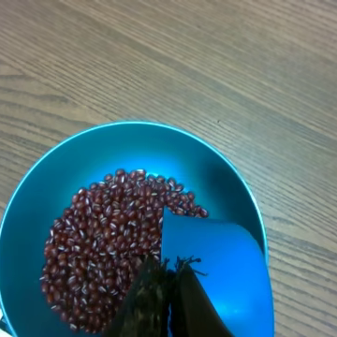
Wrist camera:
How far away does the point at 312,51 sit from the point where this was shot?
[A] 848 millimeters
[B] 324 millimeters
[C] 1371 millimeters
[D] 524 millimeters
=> B
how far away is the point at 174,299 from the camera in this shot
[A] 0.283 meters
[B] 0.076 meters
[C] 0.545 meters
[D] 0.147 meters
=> B
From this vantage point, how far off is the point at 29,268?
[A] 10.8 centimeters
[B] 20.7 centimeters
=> B
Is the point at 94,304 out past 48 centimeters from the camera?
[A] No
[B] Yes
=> A
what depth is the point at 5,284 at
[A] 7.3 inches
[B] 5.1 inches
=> A
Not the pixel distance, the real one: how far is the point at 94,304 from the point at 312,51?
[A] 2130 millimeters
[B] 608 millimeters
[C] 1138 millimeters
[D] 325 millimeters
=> D
